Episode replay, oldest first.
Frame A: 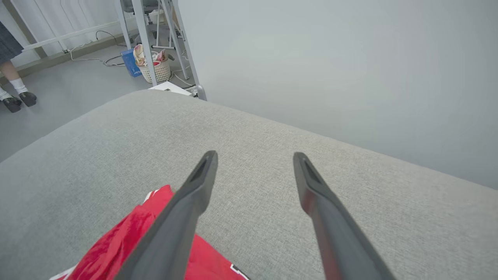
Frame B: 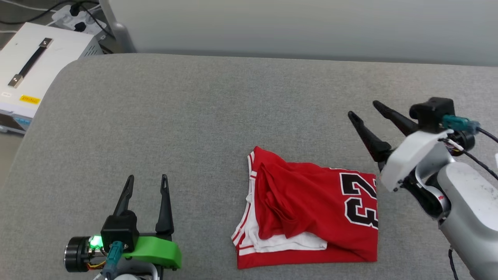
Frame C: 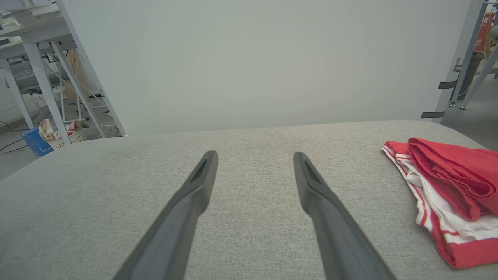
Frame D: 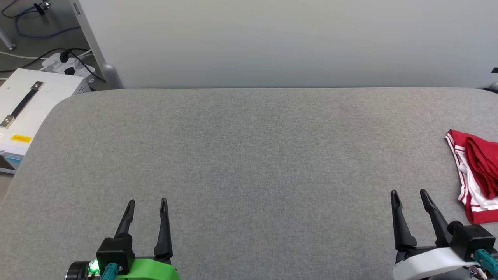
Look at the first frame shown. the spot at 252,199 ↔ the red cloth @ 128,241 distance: 150 mm
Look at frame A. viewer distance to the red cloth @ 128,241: 200 mm
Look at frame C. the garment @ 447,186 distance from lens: 210 mm
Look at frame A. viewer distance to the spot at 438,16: 301 mm
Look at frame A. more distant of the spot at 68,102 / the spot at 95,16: the spot at 95,16
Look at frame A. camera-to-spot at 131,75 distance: 1727 mm
